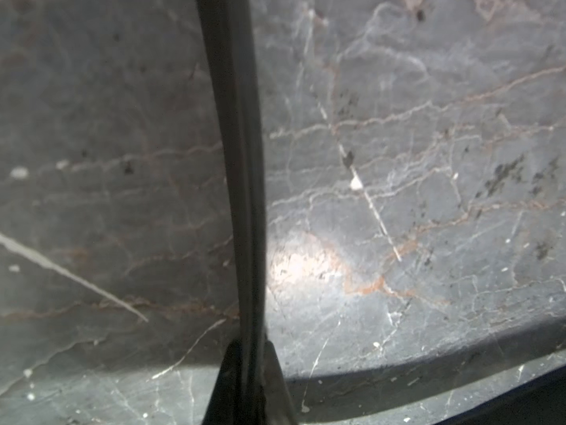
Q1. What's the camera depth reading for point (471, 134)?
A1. Approximately 3.6 in

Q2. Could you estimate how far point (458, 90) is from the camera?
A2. Approximately 3.3 in

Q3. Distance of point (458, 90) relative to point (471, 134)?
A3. Approximately 0.6 in

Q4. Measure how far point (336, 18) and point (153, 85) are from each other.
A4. Approximately 1.9 in

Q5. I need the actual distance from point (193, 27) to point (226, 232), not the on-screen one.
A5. Approximately 1.9 in

